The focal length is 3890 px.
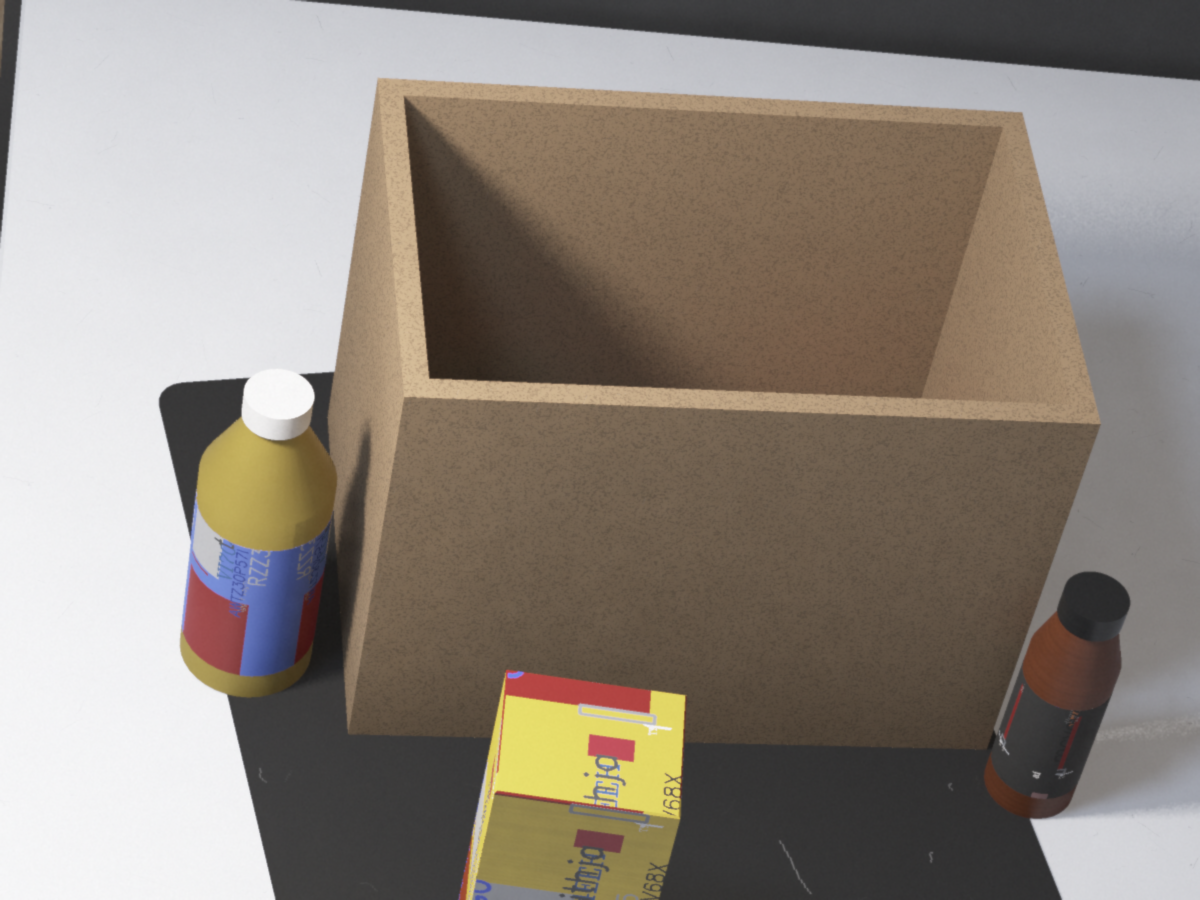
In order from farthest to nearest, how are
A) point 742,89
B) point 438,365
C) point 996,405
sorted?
point 742,89
point 438,365
point 996,405

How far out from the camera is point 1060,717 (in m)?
1.742

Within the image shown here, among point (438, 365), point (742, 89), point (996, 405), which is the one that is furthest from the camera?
point (742, 89)

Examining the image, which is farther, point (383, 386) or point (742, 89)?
point (742, 89)

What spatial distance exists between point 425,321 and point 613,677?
0.680ft

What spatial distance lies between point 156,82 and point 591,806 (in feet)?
2.193

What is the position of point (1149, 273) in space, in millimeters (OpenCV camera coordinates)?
(292, -94, 2070)

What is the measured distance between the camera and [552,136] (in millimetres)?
1767

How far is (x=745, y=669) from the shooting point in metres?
1.760

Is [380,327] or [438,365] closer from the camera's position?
[380,327]

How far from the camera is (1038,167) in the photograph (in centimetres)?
211.6

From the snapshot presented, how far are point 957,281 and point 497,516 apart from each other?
0.306 m

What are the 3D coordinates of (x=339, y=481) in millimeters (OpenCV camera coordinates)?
(-123, 15, 1840)

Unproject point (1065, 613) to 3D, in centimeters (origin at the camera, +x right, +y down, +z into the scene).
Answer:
(20.5, 7.2, 171.3)

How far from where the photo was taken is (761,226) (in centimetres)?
182.1

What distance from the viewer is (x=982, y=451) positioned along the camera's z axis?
1.668 m

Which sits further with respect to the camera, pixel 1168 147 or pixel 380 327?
pixel 1168 147

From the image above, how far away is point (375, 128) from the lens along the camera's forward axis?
174.7 centimetres

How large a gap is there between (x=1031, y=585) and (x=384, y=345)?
0.309 m

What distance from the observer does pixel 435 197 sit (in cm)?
178.8

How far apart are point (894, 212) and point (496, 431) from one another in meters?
0.284

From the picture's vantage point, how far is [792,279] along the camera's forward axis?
184.8cm

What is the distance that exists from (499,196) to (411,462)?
0.649 feet
